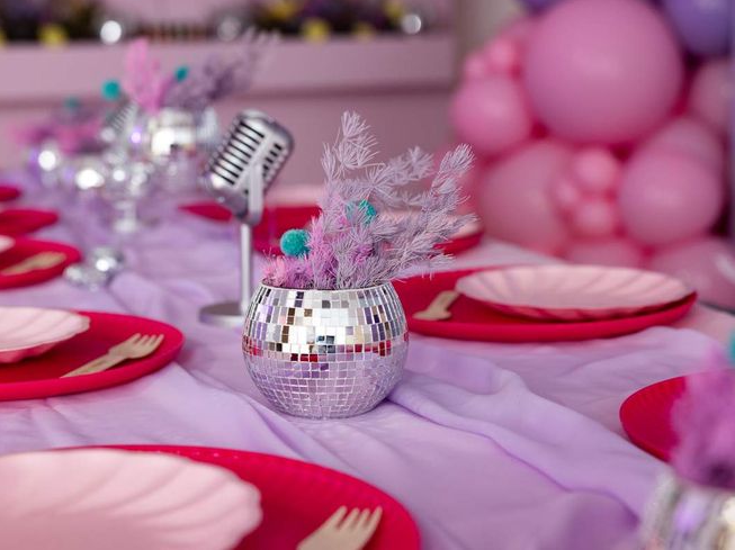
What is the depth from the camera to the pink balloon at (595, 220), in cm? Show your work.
Edges: (570, 217), (619, 217)
Real size across the view ~ 13.8 cm
Apparent size = 619 - 570 = 49 px
Focal length ~ 1100 px
Distance from the camera = focal length * real size / apparent size = 1100 * 13.8 / 49 = 309.8 cm
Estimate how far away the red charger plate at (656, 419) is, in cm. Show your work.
Edges: (666, 379), (665, 462)
Real size across the view ~ 5.3 cm
Apparent size = sqrt((666 - 665)**2 + (462 - 379)**2) = 83 px
Distance from the camera = focal length * real size / apparent size = 1100 * 5.3 / 83 = 70.2 cm
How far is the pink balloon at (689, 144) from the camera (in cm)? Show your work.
Edges: (644, 143), (724, 170)
Real size across the view ~ 22.1 cm
Apparent size = sqrt((724 - 644)**2 + (170 - 143)**2) = 84 px
Distance from the camera = focal length * real size / apparent size = 1100 * 22.1 / 84 = 289.4 cm
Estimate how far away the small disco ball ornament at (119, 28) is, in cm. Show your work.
Edges: (97, 28), (135, 28)
Real size across the view ~ 17.1 cm
Apparent size = 135 - 97 = 38 px
Distance from the camera = focal length * real size / apparent size = 1100 * 17.1 / 38 = 495.0 cm
